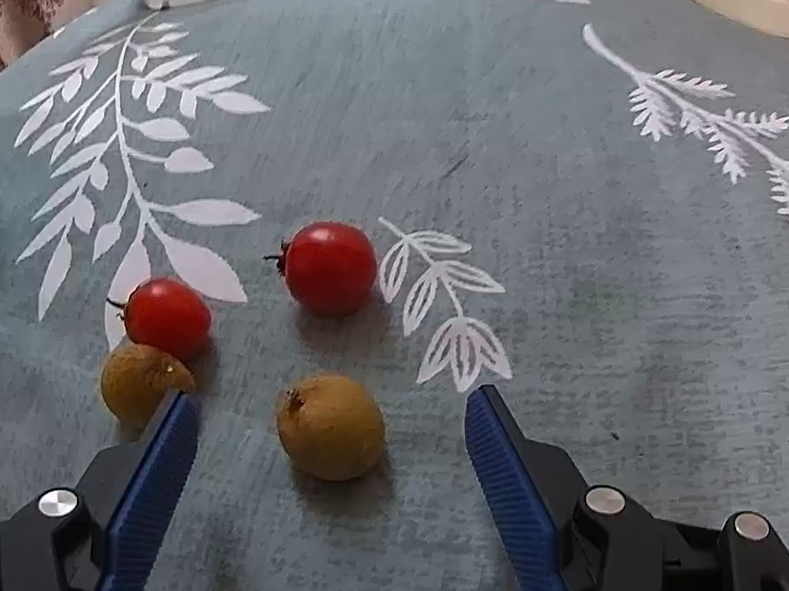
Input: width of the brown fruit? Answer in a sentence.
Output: A gripper closing on the brown fruit needs an opening of about 2.7cm.
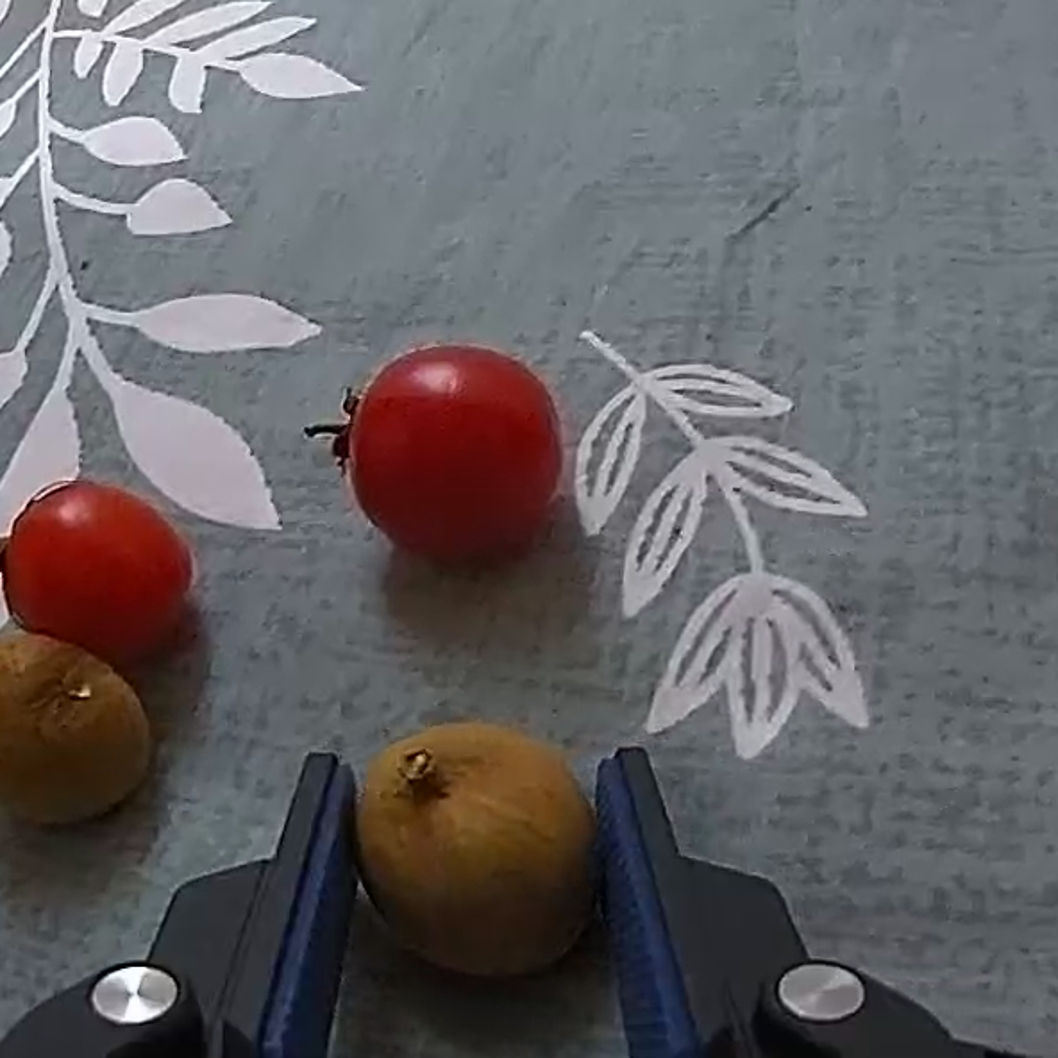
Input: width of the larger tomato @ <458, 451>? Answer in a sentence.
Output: A gripper closing on the larger tomato @ <458, 451> needs an opening of about 2.9cm.
